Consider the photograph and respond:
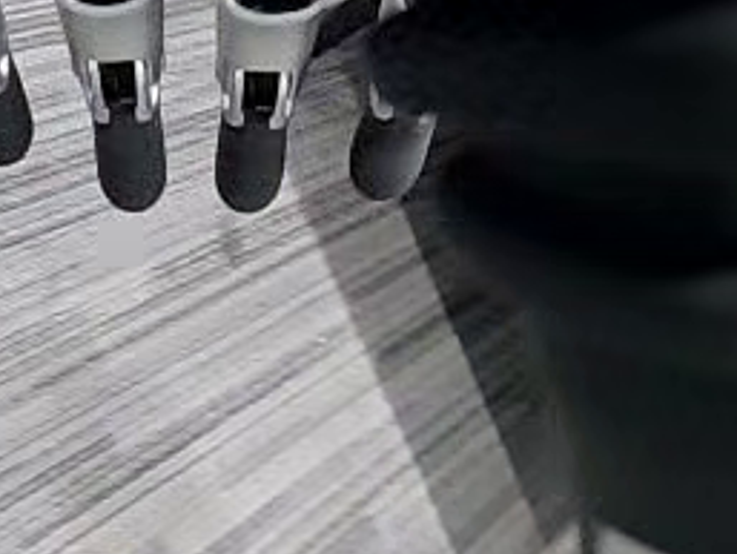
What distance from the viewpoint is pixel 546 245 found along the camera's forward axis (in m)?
0.065

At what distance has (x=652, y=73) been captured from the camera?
0.055 meters

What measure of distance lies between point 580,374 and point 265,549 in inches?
29.76

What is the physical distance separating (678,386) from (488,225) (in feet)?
0.055

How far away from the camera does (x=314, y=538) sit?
828 millimetres

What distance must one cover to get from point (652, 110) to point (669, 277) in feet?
0.034

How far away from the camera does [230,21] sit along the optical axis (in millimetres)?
142

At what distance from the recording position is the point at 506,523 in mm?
1040

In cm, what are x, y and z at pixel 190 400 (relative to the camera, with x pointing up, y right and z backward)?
(-10.7, -15.1, -75.8)

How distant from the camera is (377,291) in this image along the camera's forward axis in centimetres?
96.5

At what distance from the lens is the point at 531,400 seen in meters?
1.129

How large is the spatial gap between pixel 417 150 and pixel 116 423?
59.6cm

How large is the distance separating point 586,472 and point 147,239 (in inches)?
28.23

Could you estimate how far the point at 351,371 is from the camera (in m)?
0.913

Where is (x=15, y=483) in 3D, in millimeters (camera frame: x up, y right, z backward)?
(-153, -257, -627)

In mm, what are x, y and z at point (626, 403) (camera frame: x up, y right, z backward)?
(-9, 18, -68)

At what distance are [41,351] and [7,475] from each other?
0.321 feet

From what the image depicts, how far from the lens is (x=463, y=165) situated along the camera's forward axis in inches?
2.83
